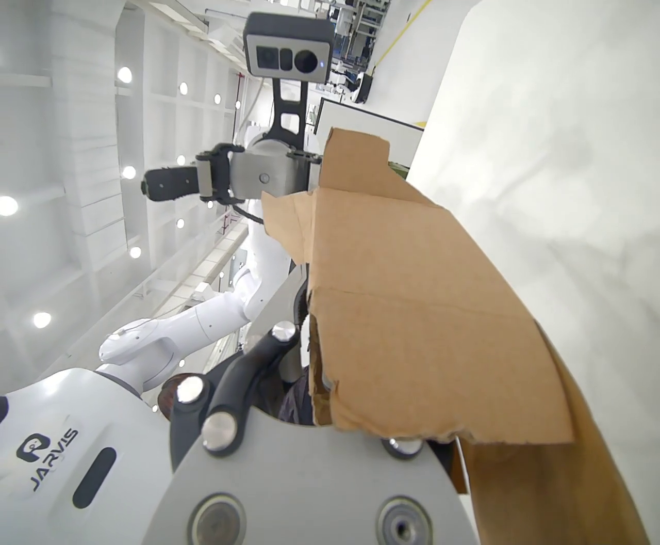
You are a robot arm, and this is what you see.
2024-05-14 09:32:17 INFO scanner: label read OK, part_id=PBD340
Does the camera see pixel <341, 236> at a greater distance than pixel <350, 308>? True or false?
true

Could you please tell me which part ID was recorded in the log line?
The recorded part ID is PBD340.

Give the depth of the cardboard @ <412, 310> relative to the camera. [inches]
2.9 inches

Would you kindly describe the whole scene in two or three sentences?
A brown cardboard object with open flaps sits close to a grey gripper, beside a broad white surface. A white robot body marked JARVIS is at the lower left, and a second arm with a gripper and a mounted camera is near the top. Behind them is a large white room with many round ceiling lights.

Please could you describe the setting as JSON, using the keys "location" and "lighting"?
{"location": "large indoor workspace with white walls and ceiling", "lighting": "bright, with many round ceiling lights"}

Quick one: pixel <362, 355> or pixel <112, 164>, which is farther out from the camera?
pixel <112, 164>

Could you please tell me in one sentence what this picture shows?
A robot's gripper camera looks past its own jaws at a piece of brown cardboard, with another robotic arm and gripper visible in a bright indoor space.

